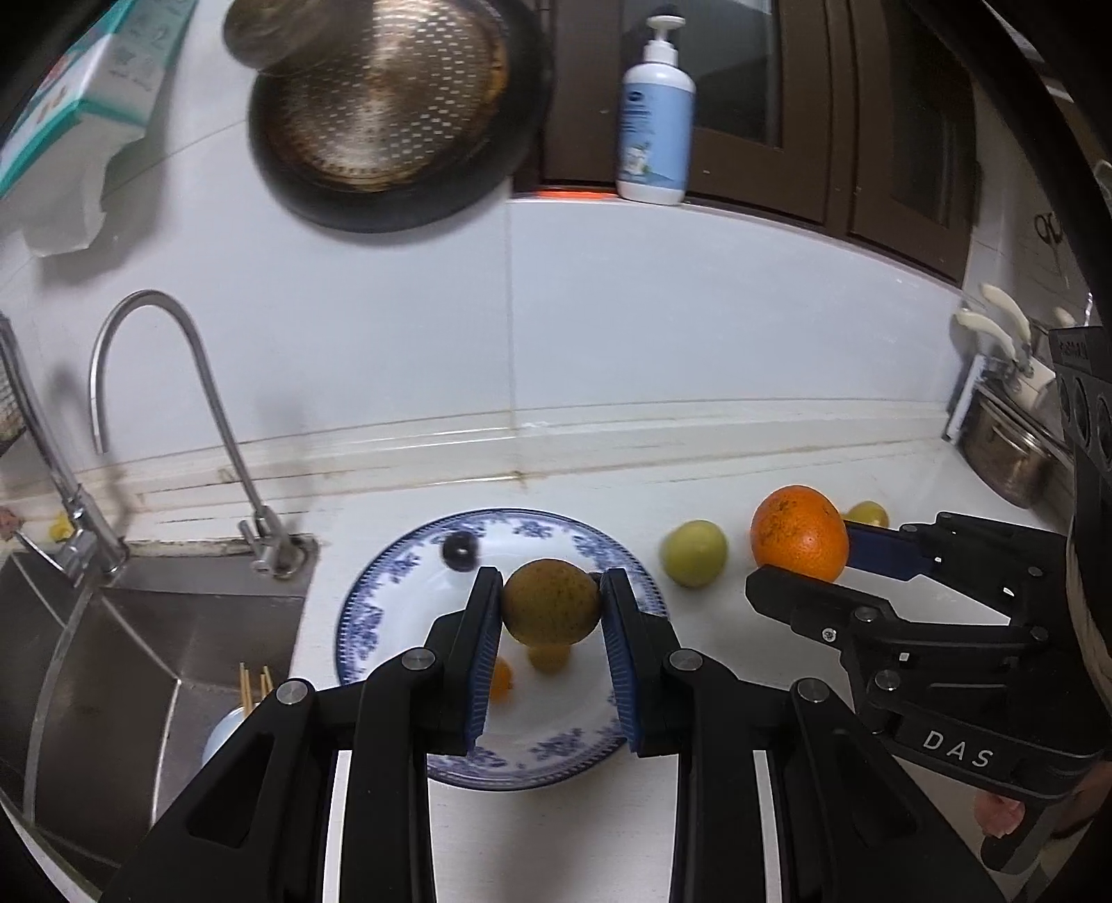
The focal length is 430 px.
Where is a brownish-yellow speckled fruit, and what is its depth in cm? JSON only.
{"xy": [551, 601], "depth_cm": 10.6}
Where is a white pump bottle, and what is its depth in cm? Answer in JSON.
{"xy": [655, 119], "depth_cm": 24.5}
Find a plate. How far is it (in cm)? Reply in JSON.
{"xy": [362, 612], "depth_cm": 26.1}
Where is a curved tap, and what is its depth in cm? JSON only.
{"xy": [208, 387], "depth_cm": 21.5}
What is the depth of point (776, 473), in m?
0.415
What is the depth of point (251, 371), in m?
0.306
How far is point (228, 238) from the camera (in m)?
0.232
